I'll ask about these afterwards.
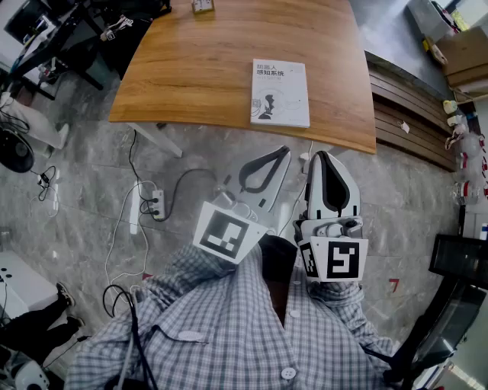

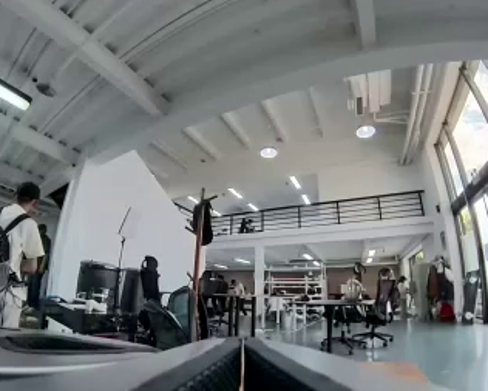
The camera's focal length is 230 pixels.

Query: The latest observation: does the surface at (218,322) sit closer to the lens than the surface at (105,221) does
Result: Nope
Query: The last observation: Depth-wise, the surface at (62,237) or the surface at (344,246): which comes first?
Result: surface at (62,237)
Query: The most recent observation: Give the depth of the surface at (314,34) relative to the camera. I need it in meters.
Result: 1.61
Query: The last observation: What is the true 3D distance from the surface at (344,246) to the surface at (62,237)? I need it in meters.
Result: 5.38
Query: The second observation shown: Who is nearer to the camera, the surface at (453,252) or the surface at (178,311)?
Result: surface at (178,311)
